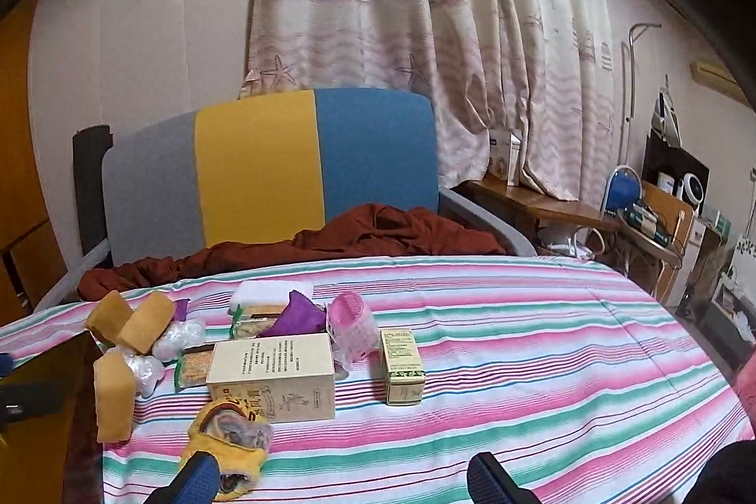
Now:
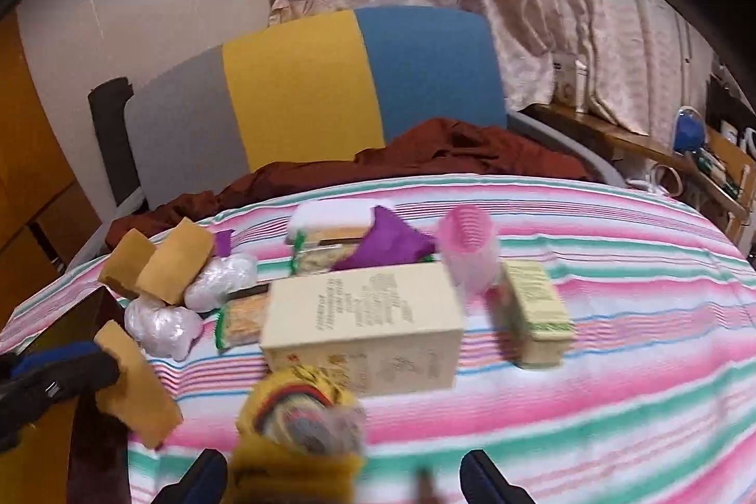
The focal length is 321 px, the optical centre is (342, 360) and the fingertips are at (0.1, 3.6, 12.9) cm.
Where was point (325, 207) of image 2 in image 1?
[260, 287]
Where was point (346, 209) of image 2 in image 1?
[274, 290]
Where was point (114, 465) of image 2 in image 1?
[91, 469]
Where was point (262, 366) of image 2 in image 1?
[206, 402]
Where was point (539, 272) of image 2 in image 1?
[408, 336]
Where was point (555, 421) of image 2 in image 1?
[409, 439]
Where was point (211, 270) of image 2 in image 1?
[172, 330]
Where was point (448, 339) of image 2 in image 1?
[325, 381]
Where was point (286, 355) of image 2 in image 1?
[222, 388]
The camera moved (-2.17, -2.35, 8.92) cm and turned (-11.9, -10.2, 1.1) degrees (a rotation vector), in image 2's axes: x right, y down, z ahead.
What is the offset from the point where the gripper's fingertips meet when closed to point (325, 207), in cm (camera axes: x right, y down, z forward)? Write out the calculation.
Match in image 1: (260, 287)
Lens distortion: too large to triangulate
Depth: about 28.4 cm
Right of the camera: about -1.6 cm
Down from the camera: about -14.8 cm
Offset = (right, down, depth) - fingertips = (-1.6, -14.8, 28.4) - (0.1, 3.6, 12.9) = (-1.7, -18.4, 15.5) cm
Between the fingers? no
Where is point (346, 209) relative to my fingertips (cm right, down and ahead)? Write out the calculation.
Match in image 1: (274, 290)
Lens distortion: too large to triangulate
Depth: about 27.8 cm
Right of the camera: about 0.4 cm
Down from the camera: about -14.3 cm
Offset = (right, down, depth) - fingertips = (0.4, -14.3, 27.8) - (0.1, 3.6, 12.9) = (0.3, -17.9, 14.9) cm
Between the fingers? no
